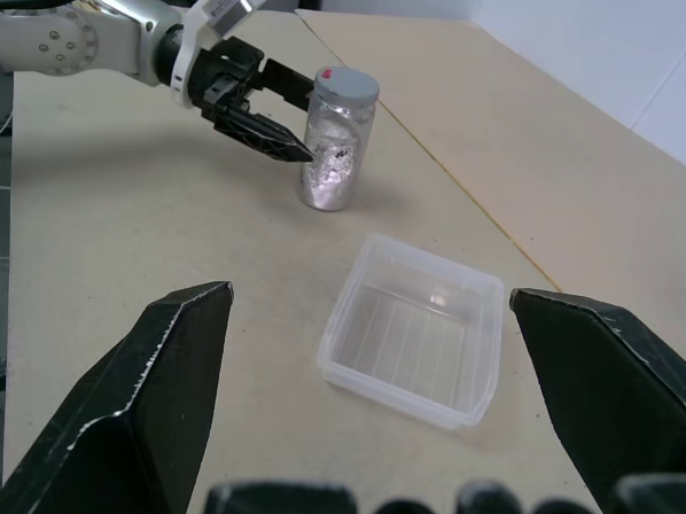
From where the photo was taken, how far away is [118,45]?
0.331 meters

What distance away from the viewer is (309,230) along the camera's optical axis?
381 mm

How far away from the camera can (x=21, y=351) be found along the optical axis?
0.259m

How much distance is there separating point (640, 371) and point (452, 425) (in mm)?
229

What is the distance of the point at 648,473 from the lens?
0.064 m

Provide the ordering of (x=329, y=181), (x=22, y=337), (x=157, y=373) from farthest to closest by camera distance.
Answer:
1. (x=329, y=181)
2. (x=22, y=337)
3. (x=157, y=373)

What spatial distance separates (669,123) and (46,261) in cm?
80.3

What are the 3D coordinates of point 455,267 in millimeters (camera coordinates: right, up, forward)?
(84, -8, 338)

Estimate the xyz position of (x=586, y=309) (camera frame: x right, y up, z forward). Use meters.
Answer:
(0.042, -0.009, 0.078)

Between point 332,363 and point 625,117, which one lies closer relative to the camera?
point 332,363

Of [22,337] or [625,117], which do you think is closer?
[22,337]

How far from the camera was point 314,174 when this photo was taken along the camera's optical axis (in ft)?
1.237

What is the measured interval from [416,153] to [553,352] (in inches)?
17.50

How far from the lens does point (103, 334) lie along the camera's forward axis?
27.8 cm

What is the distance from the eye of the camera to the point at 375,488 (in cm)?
24.4

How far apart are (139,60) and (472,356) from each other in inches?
13.12

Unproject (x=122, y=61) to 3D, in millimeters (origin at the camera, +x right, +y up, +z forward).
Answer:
(-169, 149, 342)

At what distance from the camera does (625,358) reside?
0.223 ft

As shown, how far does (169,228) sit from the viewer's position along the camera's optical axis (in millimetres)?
348

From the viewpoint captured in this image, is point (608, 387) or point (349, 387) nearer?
point (608, 387)

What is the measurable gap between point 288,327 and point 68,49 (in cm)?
24.7

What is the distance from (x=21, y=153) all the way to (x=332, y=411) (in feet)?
1.087

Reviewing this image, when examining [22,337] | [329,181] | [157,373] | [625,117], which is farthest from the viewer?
[625,117]
